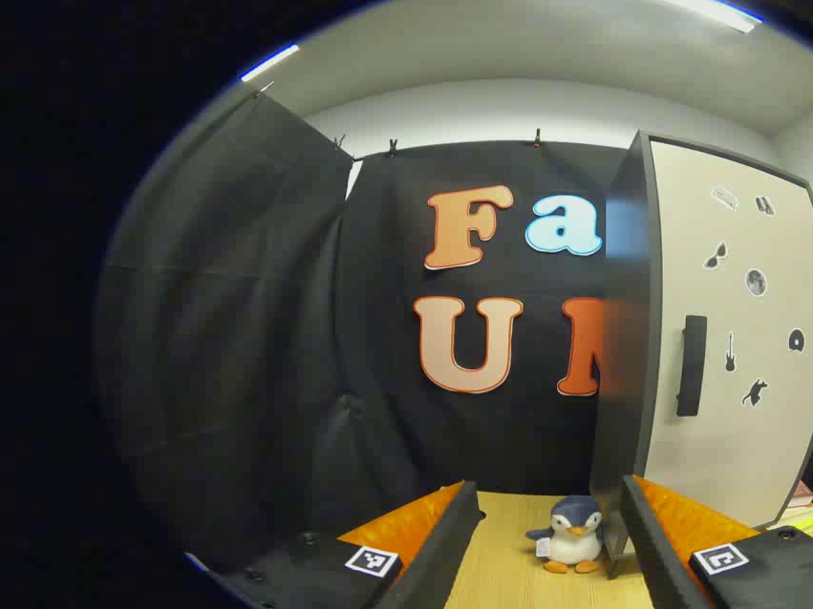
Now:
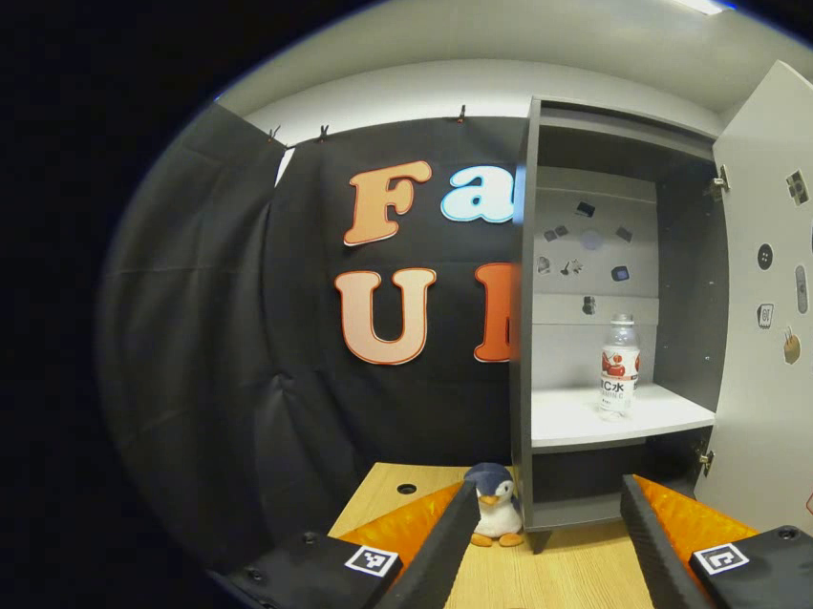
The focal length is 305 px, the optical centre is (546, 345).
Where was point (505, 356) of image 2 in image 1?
[589, 391]
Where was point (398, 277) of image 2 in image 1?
[483, 305]
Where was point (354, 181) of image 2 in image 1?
[433, 202]
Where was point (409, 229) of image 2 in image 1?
[493, 257]
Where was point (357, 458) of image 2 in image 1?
[423, 482]
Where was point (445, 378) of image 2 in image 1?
[527, 409]
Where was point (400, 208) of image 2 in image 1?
[483, 234]
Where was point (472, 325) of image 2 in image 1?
[558, 358]
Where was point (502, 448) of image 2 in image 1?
[582, 480]
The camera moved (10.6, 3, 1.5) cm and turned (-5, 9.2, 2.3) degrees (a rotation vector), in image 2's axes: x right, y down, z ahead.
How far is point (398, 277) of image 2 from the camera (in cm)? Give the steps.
Same point in image 1: (483, 305)
Lens distortion: too large to triangulate
Estimated depth ≈ 79.0 cm
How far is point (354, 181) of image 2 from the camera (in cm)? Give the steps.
Same point in image 1: (433, 202)
Lens distortion: too large to triangulate
Estimated depth ≈ 73.6 cm
